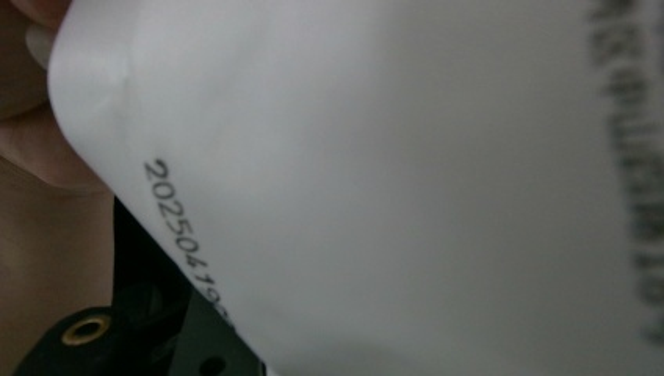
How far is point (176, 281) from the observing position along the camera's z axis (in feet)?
1.153

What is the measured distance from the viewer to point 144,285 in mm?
353

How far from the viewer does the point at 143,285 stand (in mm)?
353
